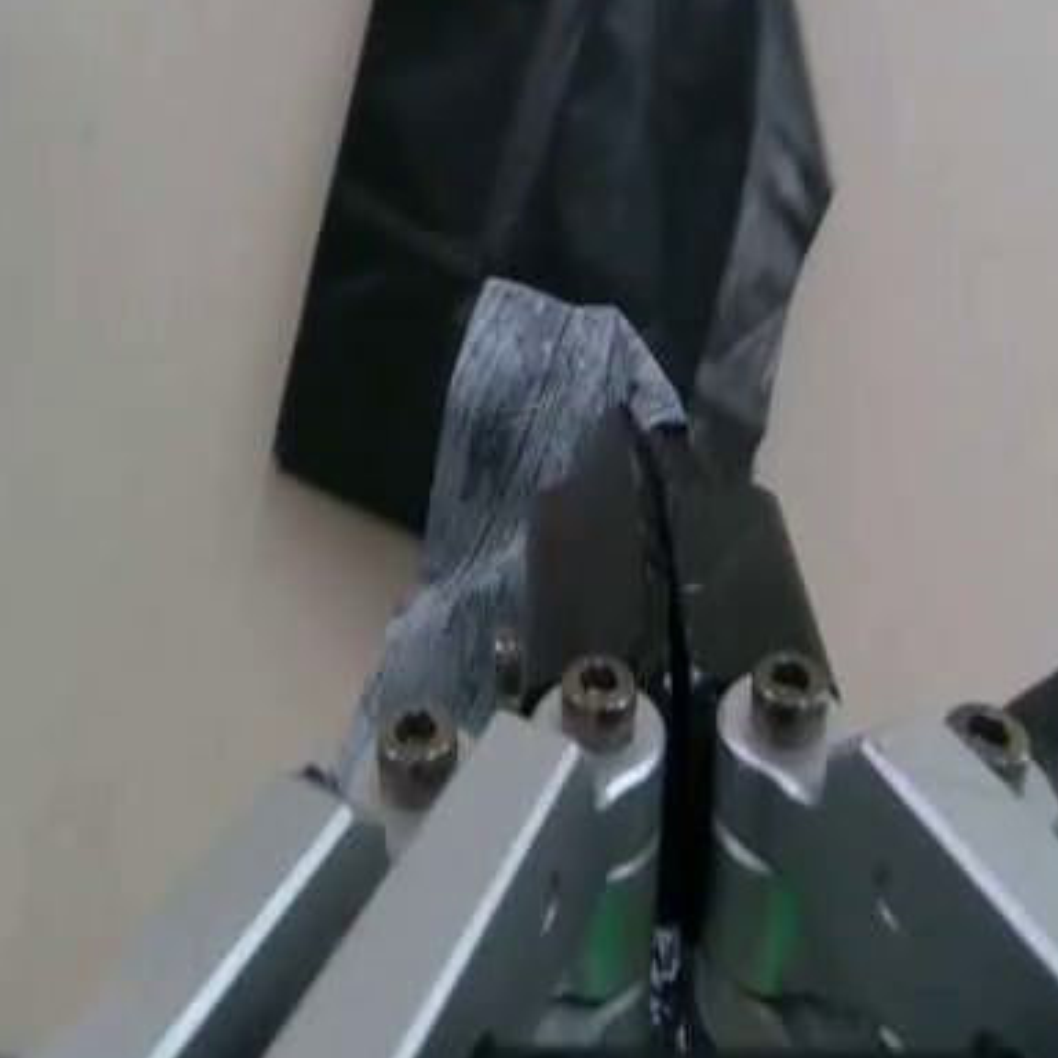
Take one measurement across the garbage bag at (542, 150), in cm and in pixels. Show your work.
Real size ~ 28.7 cm
Edges: (351, 106), (821, 214)
Size in pixels = sqrt((821 - 351)**2 + (214 - 106)**2) = 482 px
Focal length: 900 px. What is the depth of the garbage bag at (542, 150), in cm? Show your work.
Depth = focal length * real size / size in pixels = 900 * 28.7 / 482 = 53.6 cm
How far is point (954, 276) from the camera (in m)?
0.62
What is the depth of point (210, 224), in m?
0.49
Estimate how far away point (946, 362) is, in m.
0.64
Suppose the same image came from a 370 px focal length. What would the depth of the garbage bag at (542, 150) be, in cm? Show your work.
Depth = focal length * real size / size in pixels = 370 * 28.7 / 482 = 22.0 cm
